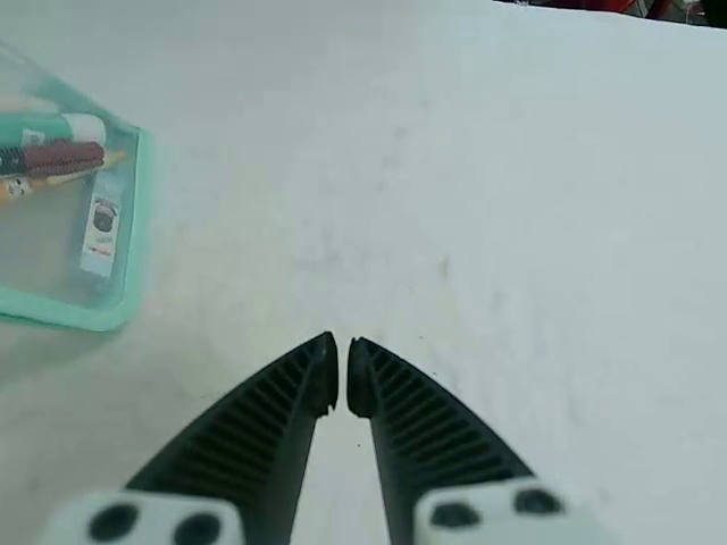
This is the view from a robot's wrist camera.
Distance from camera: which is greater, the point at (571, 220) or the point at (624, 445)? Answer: the point at (571, 220)
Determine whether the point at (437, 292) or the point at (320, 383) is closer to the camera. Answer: the point at (320, 383)
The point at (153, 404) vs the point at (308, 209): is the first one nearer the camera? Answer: yes
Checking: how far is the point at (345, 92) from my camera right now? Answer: 13.3 inches
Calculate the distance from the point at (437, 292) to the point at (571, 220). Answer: 3.6 inches
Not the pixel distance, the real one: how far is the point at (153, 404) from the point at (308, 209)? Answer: 5.1 inches
